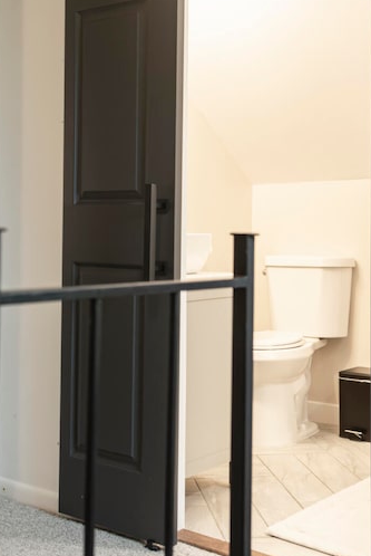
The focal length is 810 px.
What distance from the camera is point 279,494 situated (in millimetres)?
3093

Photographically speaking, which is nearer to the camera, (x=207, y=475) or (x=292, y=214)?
(x=207, y=475)

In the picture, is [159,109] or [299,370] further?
[299,370]

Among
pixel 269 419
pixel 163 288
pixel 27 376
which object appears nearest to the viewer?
pixel 163 288

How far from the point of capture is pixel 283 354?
368cm

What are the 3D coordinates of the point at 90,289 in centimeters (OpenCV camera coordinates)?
(-12, 1, 106)

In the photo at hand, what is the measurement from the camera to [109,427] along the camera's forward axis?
2659mm

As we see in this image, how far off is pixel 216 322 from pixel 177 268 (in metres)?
0.53

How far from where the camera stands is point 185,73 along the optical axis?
254 centimetres

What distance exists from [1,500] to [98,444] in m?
0.55

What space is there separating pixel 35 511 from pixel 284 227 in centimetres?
210

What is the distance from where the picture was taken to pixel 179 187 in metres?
2.54

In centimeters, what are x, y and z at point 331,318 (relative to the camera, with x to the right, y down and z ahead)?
(72, 20, 405)

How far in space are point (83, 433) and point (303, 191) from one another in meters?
2.05

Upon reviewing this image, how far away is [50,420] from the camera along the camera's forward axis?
2.92m

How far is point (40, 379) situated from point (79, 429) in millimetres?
307

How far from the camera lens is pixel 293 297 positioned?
13.5ft

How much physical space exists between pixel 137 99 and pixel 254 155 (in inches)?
69.0

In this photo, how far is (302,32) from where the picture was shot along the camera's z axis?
11.6 ft

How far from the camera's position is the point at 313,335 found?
407 centimetres

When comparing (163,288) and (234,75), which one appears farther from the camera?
(234,75)

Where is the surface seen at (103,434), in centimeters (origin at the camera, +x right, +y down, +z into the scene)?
(-27, 51, 269)

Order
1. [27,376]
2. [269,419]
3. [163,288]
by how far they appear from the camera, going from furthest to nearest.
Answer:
[269,419], [27,376], [163,288]
